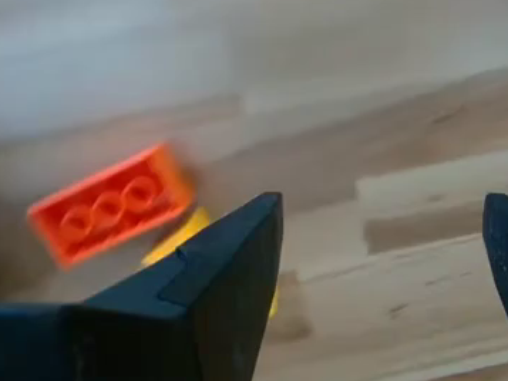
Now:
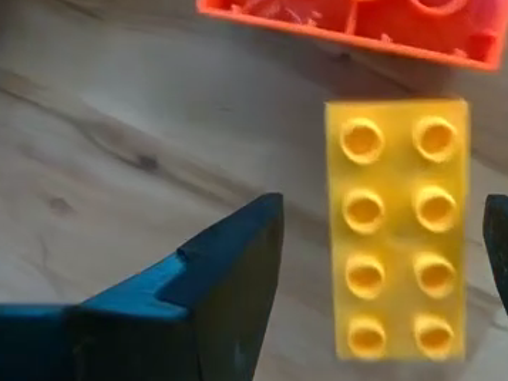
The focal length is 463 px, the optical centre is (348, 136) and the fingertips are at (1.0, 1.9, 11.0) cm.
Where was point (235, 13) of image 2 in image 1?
[81, 252]
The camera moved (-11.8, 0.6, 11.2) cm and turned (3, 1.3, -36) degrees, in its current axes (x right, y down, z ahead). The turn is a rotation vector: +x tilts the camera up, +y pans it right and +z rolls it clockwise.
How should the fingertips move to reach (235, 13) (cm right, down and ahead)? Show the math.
In image 1: (81, 252)
Lens distortion: small
With the camera's turn undone = (81, 252) rotated by (-3, -1.3, 36) degrees = (41, 91)
Disparity in x = 41 - 235 = -194 px
Pixels from centre = 41 - 348 = -307 px
Depth = (focal length * move right - pixels from centre * move ahead) / disparity = (463 * (-11.8) - (-307) * 11.2) / (-194) = (-5463.4 - (-3438.4)) / (-194) = -2025 / (-194) = 10.4 cm
Right of the camera = (x - centre x) * depth / focal length = (235 - 348) * 10.4 / 463 = -2.5 cm
Down from the camera = (y - centre y) * depth / focal length = (13 - 136) * 10.4 / 463 = -2.8 cm
Offset = (right, down, depth) - fingertips = (-2.5, -2.8, 10.4) - (1.0, 1.9, 11.0) = (-3.5, -4.7, -0.6) cm
Between the fingers? no
